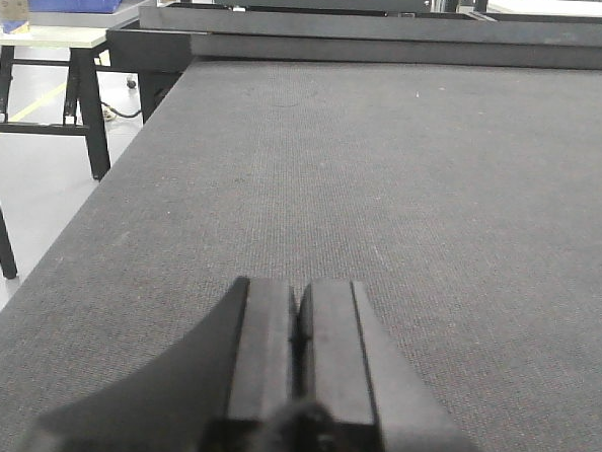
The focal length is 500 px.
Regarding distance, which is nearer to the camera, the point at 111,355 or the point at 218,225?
the point at 111,355

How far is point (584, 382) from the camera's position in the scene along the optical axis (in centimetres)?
27.2

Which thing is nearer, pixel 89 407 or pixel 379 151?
pixel 89 407

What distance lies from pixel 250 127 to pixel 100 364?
15.69 inches

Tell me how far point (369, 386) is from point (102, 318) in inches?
10.04

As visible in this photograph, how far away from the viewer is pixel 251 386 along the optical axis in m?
0.075

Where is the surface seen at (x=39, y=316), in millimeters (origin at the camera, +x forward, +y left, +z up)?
(299, 156, -54)

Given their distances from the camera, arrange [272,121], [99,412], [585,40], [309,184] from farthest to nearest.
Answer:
[585,40] → [272,121] → [309,184] → [99,412]

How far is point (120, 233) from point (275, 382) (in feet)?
1.100

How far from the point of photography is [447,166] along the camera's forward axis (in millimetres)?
524

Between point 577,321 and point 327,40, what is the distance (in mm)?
706

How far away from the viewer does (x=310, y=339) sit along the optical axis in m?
0.093

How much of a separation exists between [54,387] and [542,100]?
0.750 metres

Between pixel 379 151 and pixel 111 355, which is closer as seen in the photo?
pixel 111 355

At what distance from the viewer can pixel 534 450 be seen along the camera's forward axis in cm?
23.5

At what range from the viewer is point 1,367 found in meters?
0.268

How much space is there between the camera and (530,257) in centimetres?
37.7

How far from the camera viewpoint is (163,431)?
61mm

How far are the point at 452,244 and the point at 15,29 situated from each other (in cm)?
176.7

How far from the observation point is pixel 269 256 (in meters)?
0.362

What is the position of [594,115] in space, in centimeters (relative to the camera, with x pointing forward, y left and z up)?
(71.5, -41.3, 15.7)

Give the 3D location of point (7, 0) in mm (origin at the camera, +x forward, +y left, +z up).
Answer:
(1574, 946, 728)

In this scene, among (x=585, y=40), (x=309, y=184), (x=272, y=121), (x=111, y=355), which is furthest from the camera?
(x=585, y=40)
